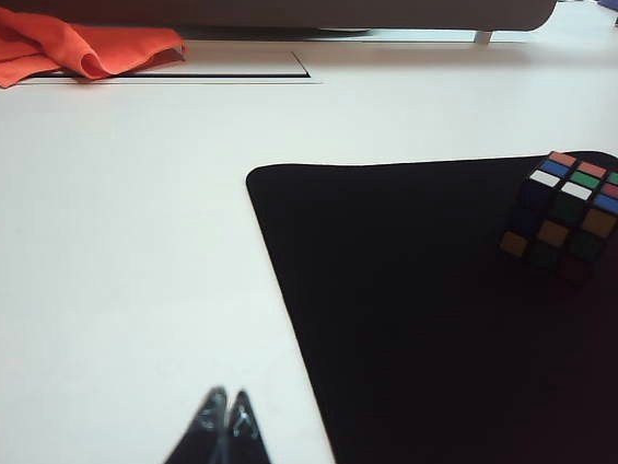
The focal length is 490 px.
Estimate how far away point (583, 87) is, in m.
0.657
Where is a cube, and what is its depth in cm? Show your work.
Location: (563, 217)
Endpoints: (546, 269), (585, 162)
Size in the image = sqrt((585 - 546)^2 + (269 - 162)^2) = 114 px
Real size ≈ 7.8 cm
Depth = focal length * real size / size in the image = 490 * 7.8 / 114 = 33.5 cm
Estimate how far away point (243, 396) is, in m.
0.244
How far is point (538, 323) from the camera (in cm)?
29.6
